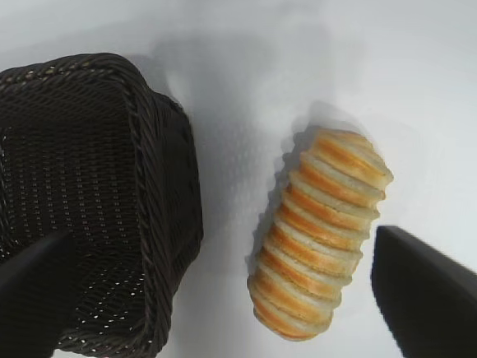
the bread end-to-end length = 138 mm
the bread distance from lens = 258 mm
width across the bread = 58 mm
